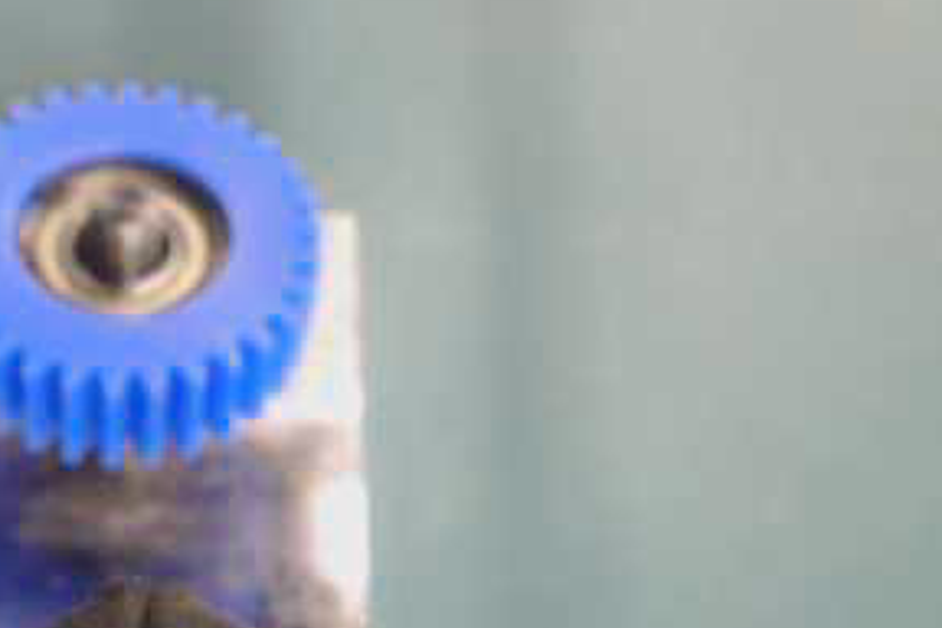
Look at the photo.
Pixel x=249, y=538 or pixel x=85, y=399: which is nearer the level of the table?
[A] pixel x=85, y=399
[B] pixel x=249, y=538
[B] pixel x=249, y=538
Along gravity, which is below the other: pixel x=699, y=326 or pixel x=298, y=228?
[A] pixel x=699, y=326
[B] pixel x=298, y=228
[A] pixel x=699, y=326
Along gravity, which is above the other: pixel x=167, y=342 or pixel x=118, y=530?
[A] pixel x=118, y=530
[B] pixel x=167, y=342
[B] pixel x=167, y=342
